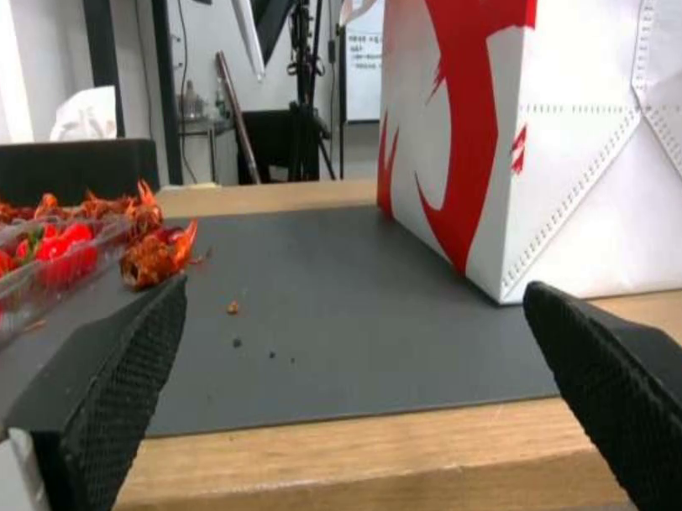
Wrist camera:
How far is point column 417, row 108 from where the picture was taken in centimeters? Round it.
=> 39
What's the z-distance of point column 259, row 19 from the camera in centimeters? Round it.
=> 126
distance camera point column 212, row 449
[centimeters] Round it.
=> 17
